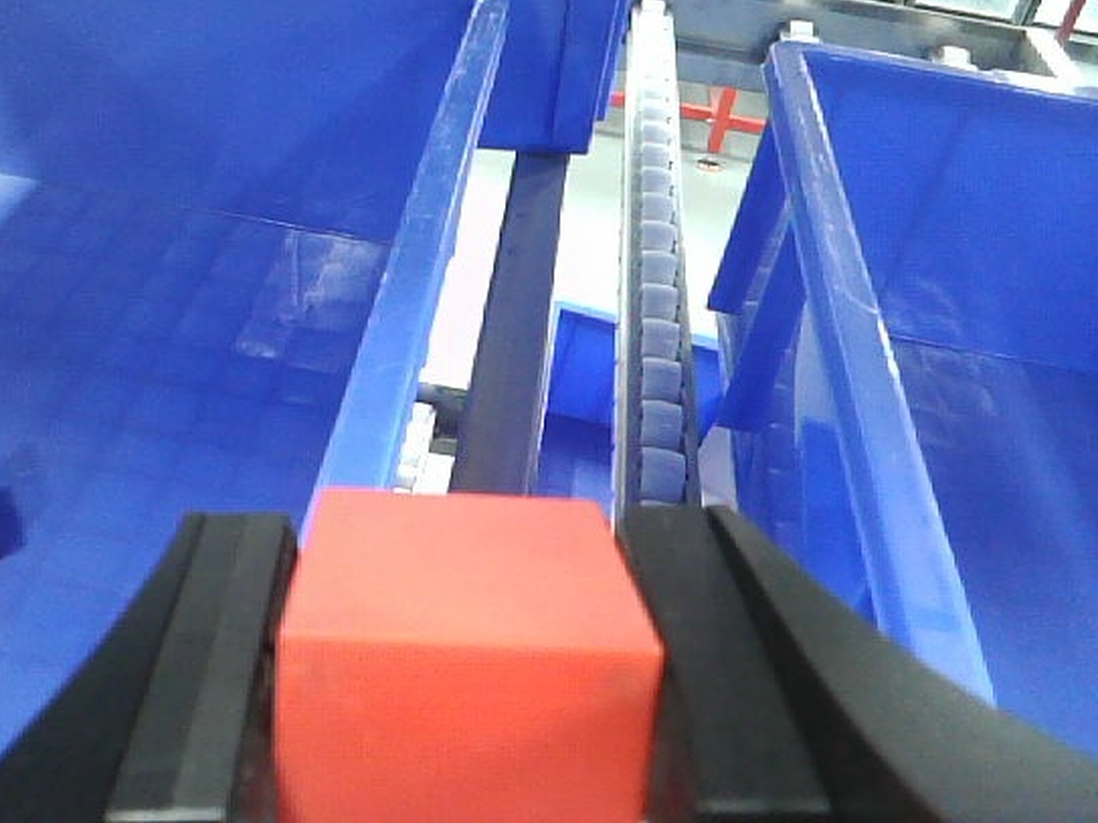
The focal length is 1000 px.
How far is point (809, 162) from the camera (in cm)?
43.7
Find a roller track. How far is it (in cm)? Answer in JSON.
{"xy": [658, 300], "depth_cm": 63.4}
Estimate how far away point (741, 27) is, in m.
1.043
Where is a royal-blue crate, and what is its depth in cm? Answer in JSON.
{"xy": [413, 318], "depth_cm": 31.9}
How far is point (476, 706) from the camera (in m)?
0.085
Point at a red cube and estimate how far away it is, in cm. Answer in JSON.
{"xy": [470, 652], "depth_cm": 8.4}
